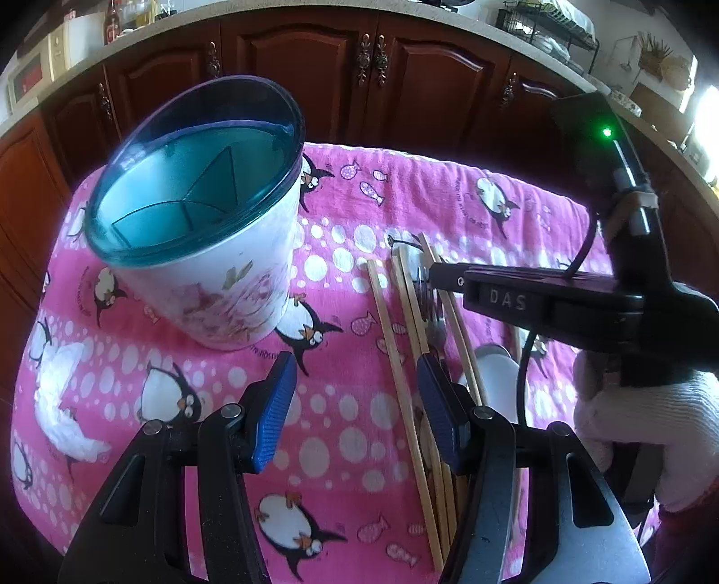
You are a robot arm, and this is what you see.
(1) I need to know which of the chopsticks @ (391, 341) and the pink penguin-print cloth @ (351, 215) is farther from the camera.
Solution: The pink penguin-print cloth.
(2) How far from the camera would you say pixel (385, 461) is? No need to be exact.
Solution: 15 cm.
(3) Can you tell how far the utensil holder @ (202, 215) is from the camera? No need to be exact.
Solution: 12 cm.
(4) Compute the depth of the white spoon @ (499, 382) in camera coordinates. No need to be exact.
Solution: 17 cm.
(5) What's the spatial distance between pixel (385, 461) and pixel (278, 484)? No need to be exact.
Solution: 7 cm.
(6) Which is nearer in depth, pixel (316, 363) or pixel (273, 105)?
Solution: Pixel (273, 105).
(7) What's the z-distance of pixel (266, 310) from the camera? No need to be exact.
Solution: 16 cm.
